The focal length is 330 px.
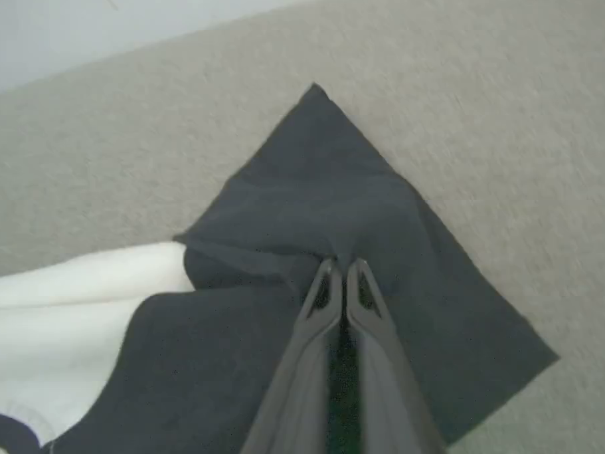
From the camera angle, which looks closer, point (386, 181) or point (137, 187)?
point (386, 181)

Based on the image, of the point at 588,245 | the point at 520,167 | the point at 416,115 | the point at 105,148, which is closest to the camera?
the point at 588,245

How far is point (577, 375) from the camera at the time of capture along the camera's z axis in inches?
5.60

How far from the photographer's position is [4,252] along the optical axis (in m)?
0.272

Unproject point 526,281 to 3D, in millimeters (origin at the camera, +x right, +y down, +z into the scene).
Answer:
(126, 31, 170)

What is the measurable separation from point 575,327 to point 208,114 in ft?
1.032

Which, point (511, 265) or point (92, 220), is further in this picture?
point (92, 220)

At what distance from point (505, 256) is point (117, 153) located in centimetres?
32.0

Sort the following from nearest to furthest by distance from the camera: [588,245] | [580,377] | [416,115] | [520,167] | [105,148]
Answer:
1. [580,377]
2. [588,245]
3. [520,167]
4. [416,115]
5. [105,148]

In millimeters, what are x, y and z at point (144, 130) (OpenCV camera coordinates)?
(-144, -88, 318)

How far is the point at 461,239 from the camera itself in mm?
191

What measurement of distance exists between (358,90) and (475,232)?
16.4 centimetres

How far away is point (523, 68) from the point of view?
0.846 ft

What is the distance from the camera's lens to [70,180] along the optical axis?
0.303m

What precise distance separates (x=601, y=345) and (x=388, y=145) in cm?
17.8

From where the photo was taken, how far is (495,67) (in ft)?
0.872

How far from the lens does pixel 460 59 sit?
280mm

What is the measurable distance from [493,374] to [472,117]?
188 millimetres

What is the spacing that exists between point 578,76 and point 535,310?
0.215 meters

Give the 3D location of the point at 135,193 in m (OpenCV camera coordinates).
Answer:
(-0.129, -0.026, 0.272)

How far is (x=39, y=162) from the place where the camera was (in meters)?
0.333

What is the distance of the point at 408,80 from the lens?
279 millimetres

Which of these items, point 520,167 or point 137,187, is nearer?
point 520,167
